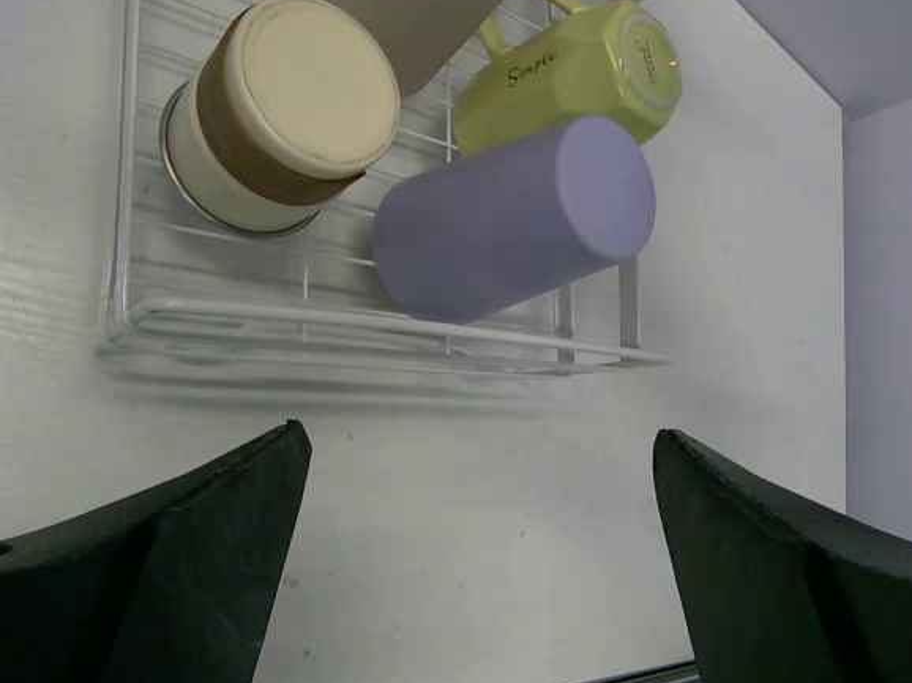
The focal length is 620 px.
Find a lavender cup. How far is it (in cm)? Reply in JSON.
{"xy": [513, 220], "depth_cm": 25.4}
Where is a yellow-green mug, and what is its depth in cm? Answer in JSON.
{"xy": [576, 70], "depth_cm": 29.5}
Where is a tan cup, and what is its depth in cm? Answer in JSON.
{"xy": [381, 21], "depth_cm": 28.5}
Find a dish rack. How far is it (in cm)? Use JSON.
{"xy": [239, 314], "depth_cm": 19.2}
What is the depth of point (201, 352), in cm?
31.0
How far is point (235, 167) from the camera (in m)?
0.232
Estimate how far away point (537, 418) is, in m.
0.451
